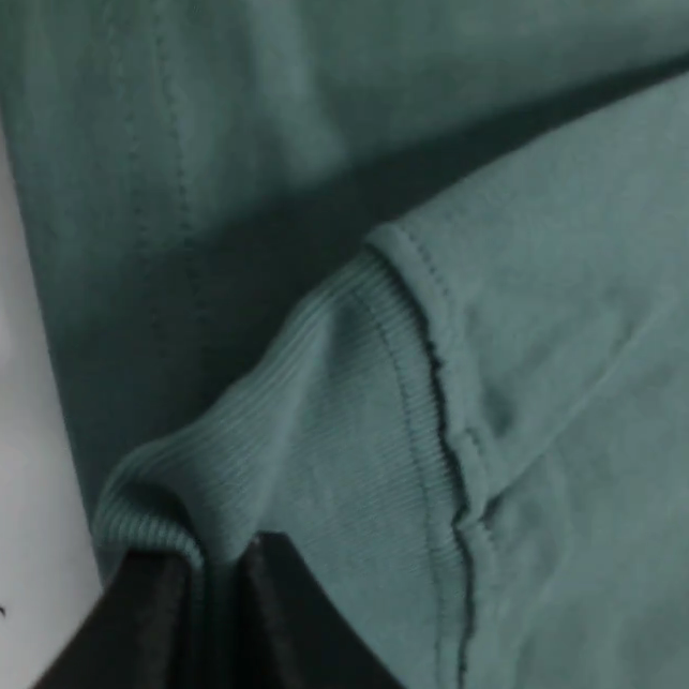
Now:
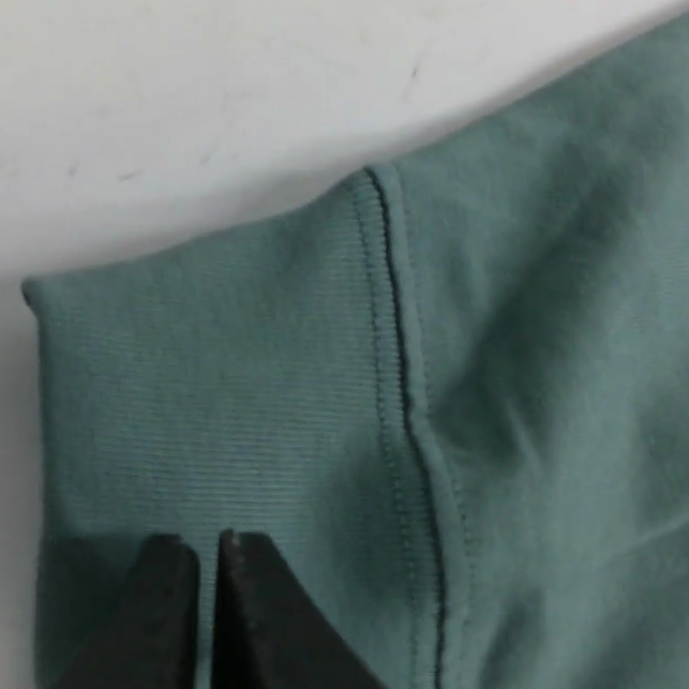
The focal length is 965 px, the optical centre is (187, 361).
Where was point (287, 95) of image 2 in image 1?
out of view
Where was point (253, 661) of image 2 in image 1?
on the gripper
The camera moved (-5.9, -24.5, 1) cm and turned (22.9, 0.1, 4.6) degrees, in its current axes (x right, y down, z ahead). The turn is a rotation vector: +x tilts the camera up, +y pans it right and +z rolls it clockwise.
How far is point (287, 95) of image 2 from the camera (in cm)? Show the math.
Same point in image 1: out of view, so can't triangulate
Estimated depth ≈ 17.7 cm
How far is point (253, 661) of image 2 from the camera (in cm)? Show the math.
Same point in image 1: it moves with the camera, so can't triangulate
Estimated depth ≈ 8.5 cm
